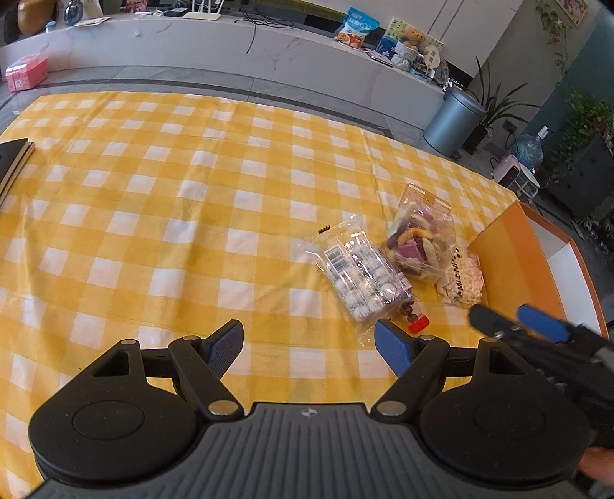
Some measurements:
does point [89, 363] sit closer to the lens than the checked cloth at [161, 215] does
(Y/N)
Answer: Y
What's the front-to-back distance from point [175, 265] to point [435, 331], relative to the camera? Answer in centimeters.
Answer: 5.2 centimeters
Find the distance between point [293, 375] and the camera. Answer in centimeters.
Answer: 21.8 centimeters
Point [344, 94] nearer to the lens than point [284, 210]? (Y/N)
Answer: N
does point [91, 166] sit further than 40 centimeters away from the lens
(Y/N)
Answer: N
